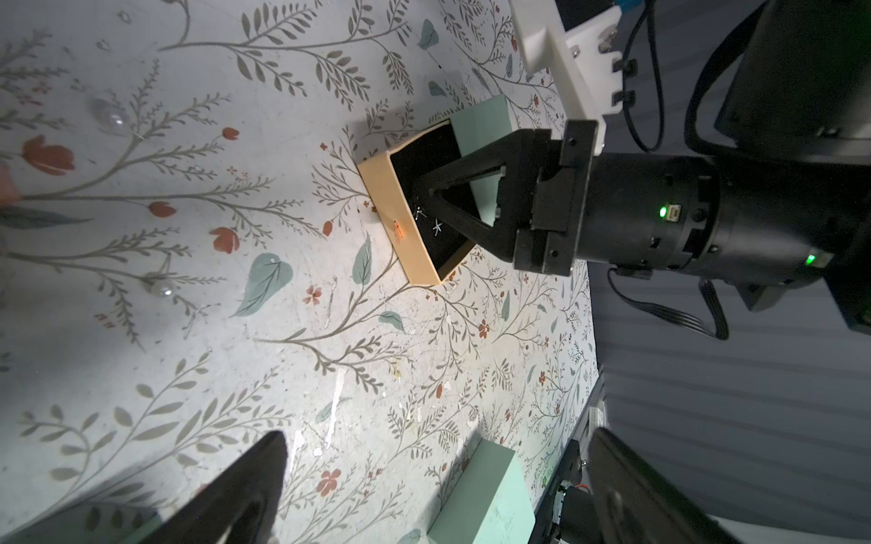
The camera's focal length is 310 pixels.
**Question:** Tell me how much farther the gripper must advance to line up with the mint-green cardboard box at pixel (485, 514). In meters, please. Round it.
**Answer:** 0.07 m or so.

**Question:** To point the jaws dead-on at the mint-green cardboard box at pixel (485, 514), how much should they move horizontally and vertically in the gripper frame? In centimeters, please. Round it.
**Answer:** Move the gripper 4 cm to the right and 18 cm down.

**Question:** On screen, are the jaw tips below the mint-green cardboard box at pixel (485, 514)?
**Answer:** No.

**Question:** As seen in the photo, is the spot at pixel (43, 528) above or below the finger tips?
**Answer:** In the photo, the spot at pixel (43, 528) is below the finger tips.

